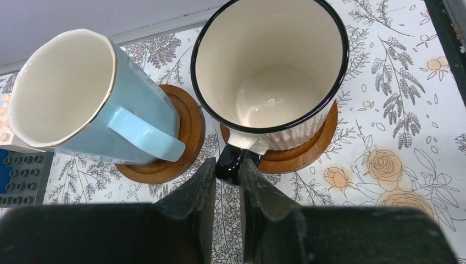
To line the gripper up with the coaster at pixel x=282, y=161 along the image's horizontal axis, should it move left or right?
right
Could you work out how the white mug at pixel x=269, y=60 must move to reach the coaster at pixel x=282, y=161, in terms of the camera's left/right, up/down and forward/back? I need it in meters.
right: 0.013 m, down: 0.086 m, forward: 0.015 m
